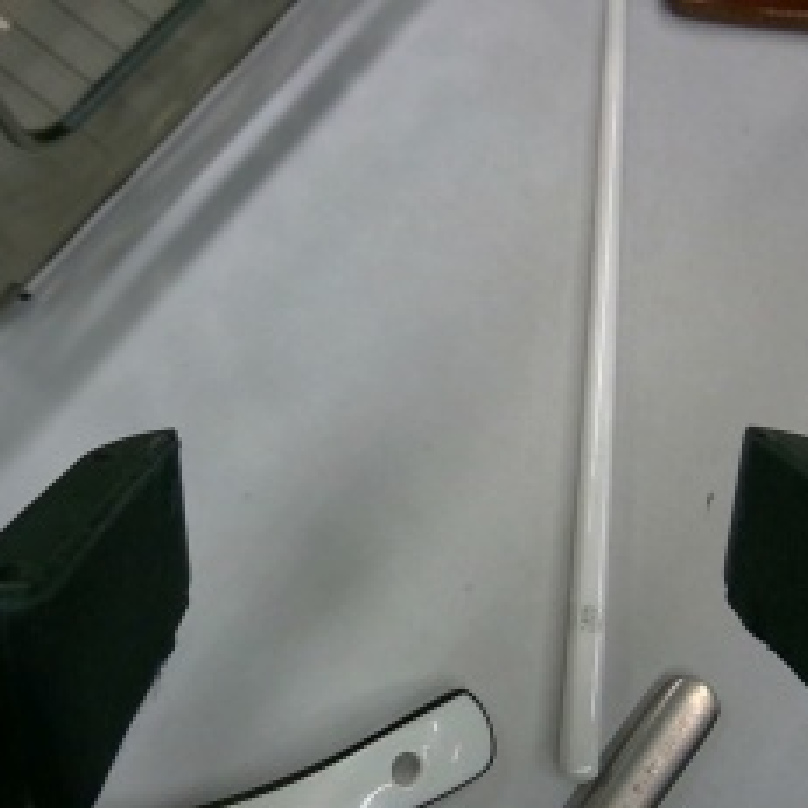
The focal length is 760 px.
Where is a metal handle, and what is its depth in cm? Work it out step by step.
Location: (634, 743)
Opposite edges: (617, 749), (667, 786)
Apparent size = √((667 - 617)² + (786 - 749)²) = 62 px
True size ≈ 1.3 cm
Distance = focal length × true size / apparent size = 760 × 1.3 / 62 = 15.9 cm
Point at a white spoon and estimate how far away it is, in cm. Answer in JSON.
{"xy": [358, 788], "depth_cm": 14.4}
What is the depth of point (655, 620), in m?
0.165
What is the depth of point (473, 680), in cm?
16.0
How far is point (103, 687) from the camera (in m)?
0.075
